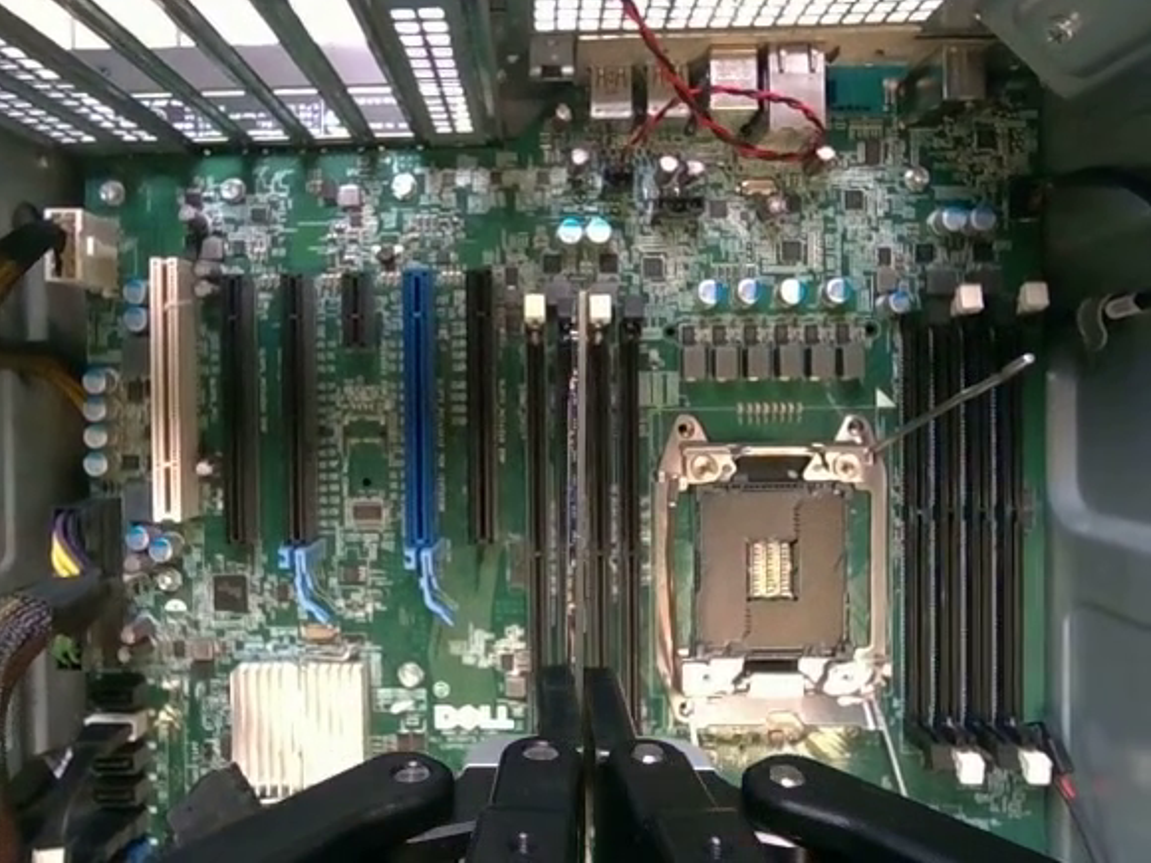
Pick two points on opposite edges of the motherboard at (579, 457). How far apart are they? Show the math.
Actual size ≈ 31.8 cm
Edges: (88, 457), (1042, 457)
Apparent size = 1042 - 88 = 954 px
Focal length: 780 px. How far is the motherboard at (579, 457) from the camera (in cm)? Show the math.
Depth = focal length × actual size / apparent size = 780 × 31.8 / 954 = 26.0 cm
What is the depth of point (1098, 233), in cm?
23.2
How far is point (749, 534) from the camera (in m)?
0.26
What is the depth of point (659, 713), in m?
0.26
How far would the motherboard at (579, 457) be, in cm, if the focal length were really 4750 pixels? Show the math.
Depth = focal length × actual size / apparent size = 4750 × 31.8 / 954 = 158.3 cm
